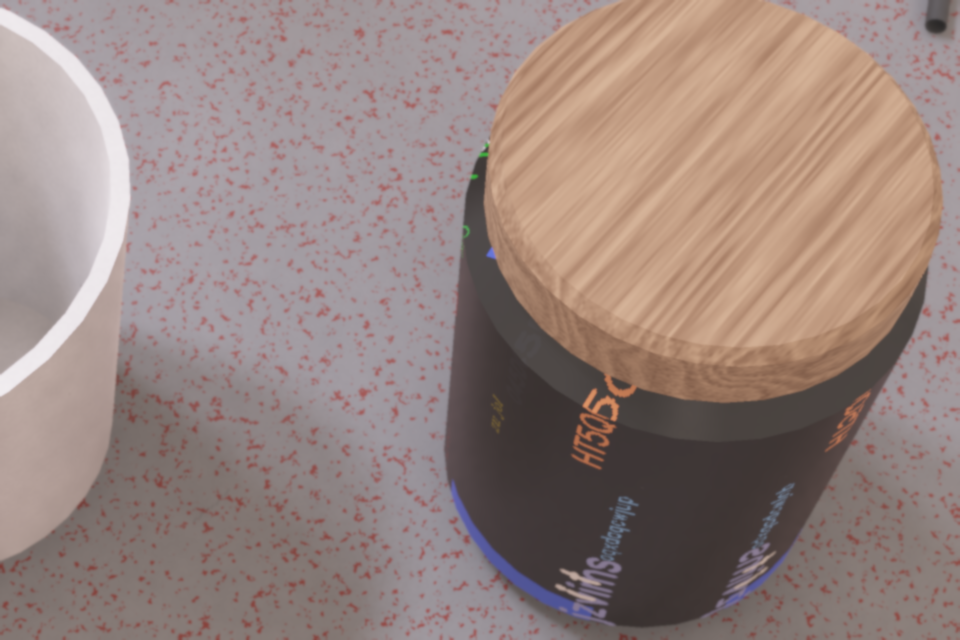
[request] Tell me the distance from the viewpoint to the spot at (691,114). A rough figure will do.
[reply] 25cm
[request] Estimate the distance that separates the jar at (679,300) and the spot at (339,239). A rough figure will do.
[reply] 14cm
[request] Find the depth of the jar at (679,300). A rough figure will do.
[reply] 24cm
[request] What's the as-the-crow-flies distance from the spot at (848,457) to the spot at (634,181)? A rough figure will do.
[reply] 12cm
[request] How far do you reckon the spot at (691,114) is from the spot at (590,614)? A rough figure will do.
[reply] 11cm
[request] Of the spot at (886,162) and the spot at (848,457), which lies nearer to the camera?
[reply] The spot at (886,162)
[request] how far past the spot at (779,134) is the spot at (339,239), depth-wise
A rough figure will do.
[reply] 11cm
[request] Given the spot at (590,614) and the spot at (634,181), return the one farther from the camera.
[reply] The spot at (590,614)
